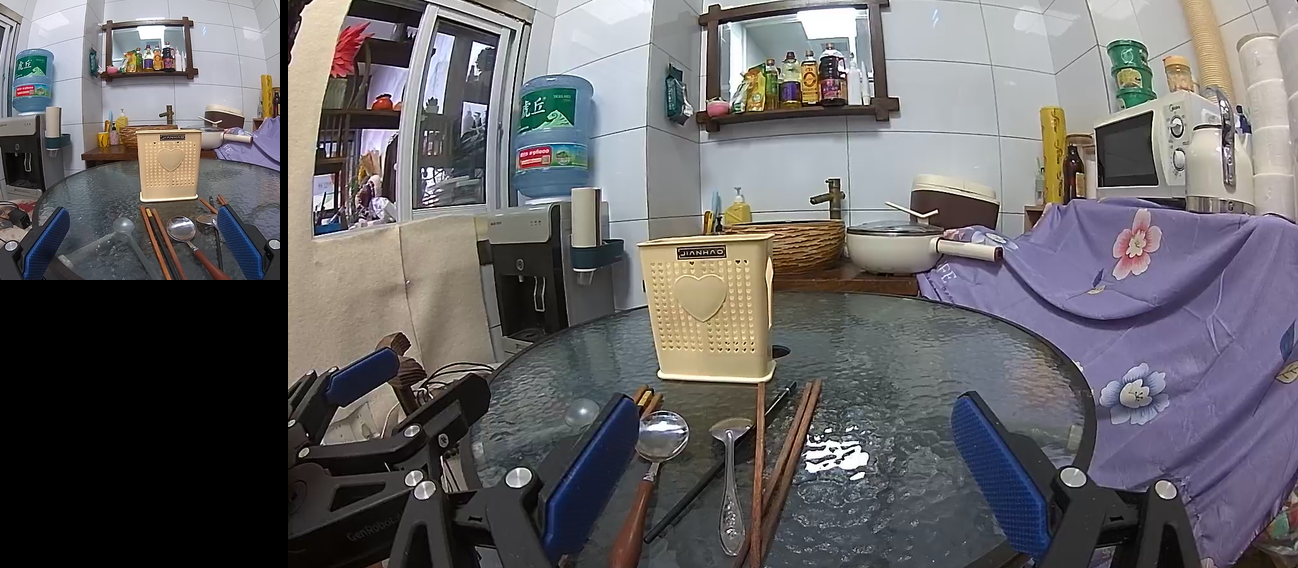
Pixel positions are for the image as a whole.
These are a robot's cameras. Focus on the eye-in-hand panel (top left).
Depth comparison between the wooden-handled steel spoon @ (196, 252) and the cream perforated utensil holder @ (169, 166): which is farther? The cream perforated utensil holder
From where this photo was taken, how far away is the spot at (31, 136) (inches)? Approximately 33.9 in
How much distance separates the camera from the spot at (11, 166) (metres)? Approximately 0.923 m
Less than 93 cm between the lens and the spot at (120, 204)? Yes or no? Yes
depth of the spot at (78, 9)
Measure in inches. Approximately 41.0 in
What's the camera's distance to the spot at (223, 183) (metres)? Approximately 0.482 m
